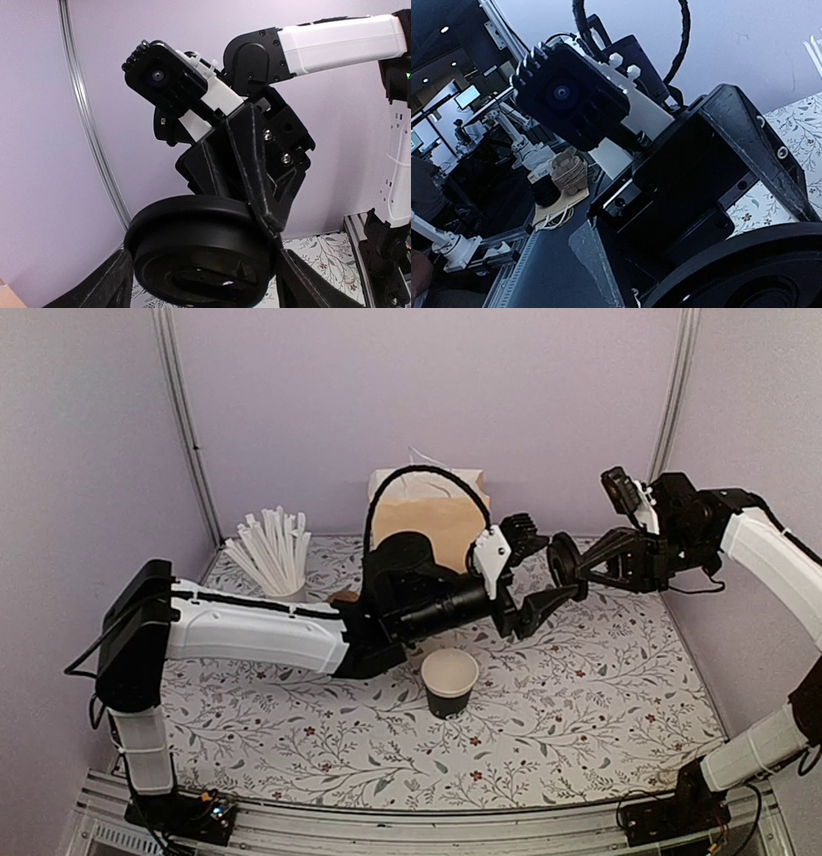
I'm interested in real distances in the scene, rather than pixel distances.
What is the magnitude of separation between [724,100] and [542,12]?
785 millimetres

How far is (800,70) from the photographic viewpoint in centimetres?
73.7

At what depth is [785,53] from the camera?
28.45 inches

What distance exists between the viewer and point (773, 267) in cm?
8.7

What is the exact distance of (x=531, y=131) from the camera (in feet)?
4.827

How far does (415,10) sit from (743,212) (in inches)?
174.85

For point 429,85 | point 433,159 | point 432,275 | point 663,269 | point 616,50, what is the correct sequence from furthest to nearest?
point 429,85 > point 433,159 > point 432,275 > point 616,50 > point 663,269

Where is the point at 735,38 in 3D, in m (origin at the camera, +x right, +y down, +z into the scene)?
(0.308, -0.305, 0.735)

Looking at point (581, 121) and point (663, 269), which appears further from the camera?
point (663, 269)

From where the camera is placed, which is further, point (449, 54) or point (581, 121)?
point (449, 54)

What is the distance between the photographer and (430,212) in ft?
7.609

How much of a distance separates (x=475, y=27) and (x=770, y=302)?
1.117 meters

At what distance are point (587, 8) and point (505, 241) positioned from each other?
0.756m

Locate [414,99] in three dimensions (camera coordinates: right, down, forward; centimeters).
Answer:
(-306.1, -81.5, 397.9)

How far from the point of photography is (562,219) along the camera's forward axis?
0.888 meters

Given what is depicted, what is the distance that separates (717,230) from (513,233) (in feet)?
2.989

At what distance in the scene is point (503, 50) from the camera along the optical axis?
0.988m

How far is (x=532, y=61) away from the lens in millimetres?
132

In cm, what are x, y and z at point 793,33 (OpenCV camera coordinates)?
(46.2, -32.5, 68.8)

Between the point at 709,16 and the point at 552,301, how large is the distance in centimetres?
78.2

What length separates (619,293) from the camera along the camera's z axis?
4.50 inches

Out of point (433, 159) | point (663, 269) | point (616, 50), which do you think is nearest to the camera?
point (663, 269)

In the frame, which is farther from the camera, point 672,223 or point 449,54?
point 449,54
